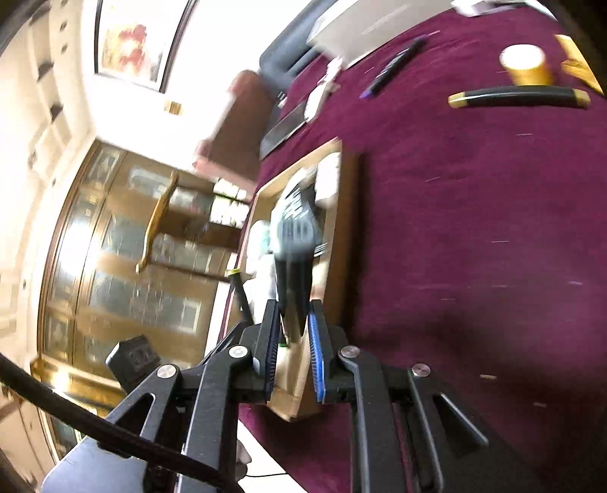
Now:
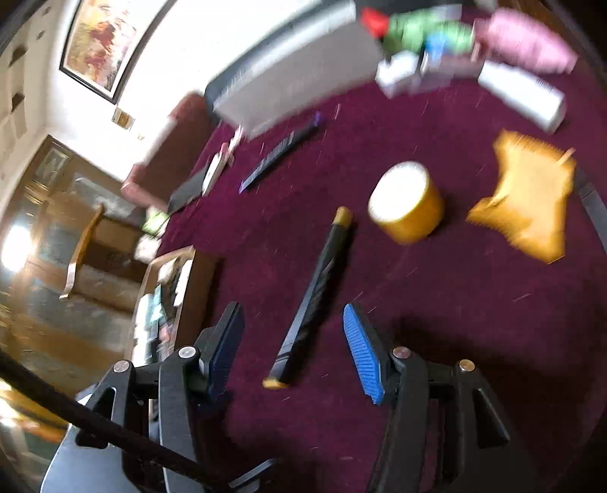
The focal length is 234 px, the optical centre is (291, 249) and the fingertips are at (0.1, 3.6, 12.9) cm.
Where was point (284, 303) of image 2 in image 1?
[461, 159]
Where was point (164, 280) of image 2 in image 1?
[305, 180]
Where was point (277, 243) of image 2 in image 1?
[428, 118]
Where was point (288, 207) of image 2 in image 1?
[426, 92]
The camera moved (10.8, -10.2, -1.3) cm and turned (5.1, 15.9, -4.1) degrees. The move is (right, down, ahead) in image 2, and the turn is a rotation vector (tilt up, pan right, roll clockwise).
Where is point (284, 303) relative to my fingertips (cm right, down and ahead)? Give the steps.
Same point in image 1: (461, 159)
Lens distortion: too large to triangulate
Depth by eye ~ 19.7 cm
Right of the camera = (x - centre x) * depth / focal length = (284 - 291) * 19.7 / 234 = -0.6 cm
Down from the camera = (y - centre y) * depth / focal length = (303 - 249) * 19.7 / 234 = 4.5 cm
Offset = (right, down, depth) - fingertips = (-0.6, 4.5, 19.7) - (0.1, 3.6, 12.9) = (-0.7, 0.9, 6.8) cm
Between the fingers? no
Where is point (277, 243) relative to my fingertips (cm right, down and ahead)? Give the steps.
Same point in image 1: (428, 118)
Lens distortion: too large to triangulate
Depth by eye ~ 23.5 cm
Right of the camera = (x - centre x) * depth / focal length = (277 - 291) * 23.5 / 234 = -1.4 cm
Down from the camera = (y - centre y) * depth / focal length = (243 - 249) * 23.5 / 234 = -0.6 cm
Offset = (right, down, depth) - fingertips = (-1.4, -0.6, 23.5) - (0.1, 3.6, 12.9) = (-1.5, -4.2, 10.6) cm
Between the fingers? no
